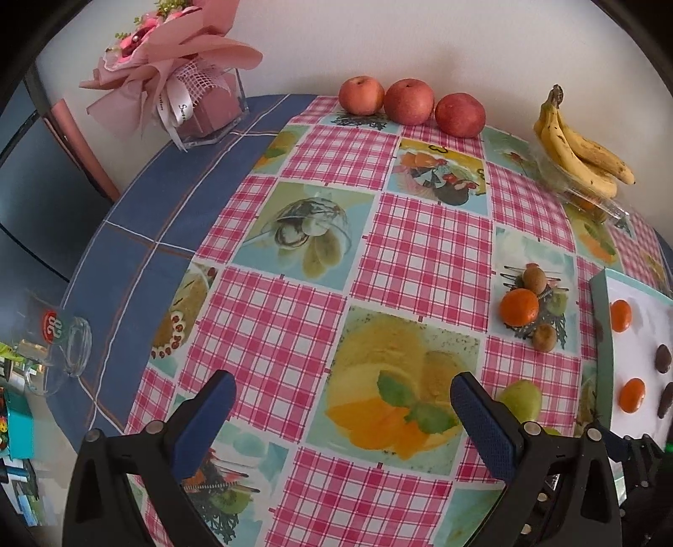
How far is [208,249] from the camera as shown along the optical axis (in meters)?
0.243

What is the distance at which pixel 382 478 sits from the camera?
152mm

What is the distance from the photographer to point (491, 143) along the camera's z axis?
29.9cm

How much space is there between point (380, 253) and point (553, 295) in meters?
0.188

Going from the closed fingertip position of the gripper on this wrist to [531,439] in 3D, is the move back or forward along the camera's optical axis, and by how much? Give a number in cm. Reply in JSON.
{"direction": "back", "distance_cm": 7.5}

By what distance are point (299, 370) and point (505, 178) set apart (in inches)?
13.01

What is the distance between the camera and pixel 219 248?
0.242m

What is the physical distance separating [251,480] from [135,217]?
1.233ft

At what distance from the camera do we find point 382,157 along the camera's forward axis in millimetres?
274

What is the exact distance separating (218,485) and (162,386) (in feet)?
0.334

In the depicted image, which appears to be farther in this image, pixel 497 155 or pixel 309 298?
pixel 497 155

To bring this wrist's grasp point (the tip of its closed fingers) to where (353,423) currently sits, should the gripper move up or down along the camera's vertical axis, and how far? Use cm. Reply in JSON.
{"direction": "down", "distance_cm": 5.8}

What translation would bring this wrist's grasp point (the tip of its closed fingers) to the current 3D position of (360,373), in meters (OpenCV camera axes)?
(0.015, 0.023, 0.056)

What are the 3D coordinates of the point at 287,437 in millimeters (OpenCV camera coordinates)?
(-40, 105, 169)

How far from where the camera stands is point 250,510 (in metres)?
0.142

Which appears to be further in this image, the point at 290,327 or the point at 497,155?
the point at 497,155

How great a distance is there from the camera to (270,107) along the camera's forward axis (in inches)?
14.49

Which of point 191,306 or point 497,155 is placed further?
point 497,155

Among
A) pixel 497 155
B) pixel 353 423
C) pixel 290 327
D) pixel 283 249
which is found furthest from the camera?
pixel 497 155

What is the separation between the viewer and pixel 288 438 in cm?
16.9

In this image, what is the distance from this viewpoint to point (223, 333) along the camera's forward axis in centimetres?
20.5

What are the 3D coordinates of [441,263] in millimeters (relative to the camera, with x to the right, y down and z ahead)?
(90, -29, 219)

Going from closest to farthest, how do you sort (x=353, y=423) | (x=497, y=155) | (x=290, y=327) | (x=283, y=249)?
(x=353, y=423) < (x=290, y=327) < (x=283, y=249) < (x=497, y=155)

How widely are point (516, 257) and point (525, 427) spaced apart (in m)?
0.209

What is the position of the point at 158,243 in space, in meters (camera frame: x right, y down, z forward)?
(-0.224, -0.065, 0.256)

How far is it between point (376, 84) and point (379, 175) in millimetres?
184

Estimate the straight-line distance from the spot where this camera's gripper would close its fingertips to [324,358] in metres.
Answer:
0.065
